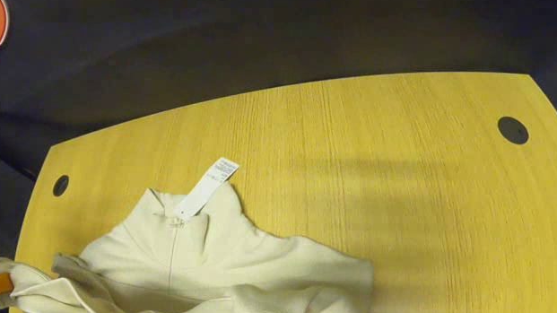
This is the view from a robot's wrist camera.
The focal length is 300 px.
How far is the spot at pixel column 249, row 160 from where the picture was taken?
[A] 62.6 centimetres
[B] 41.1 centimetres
[B]
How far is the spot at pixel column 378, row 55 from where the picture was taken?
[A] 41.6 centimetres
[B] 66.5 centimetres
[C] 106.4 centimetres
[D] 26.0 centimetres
[A]
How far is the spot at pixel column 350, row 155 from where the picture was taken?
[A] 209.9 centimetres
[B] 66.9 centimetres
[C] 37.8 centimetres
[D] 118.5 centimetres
[C]
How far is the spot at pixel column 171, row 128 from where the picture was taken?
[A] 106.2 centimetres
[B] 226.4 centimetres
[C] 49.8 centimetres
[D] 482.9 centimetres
[C]
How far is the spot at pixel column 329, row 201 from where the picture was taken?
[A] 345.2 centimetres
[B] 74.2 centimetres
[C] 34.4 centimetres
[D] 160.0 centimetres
[C]
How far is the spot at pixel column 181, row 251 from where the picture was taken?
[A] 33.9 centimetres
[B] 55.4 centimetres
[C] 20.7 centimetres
[A]
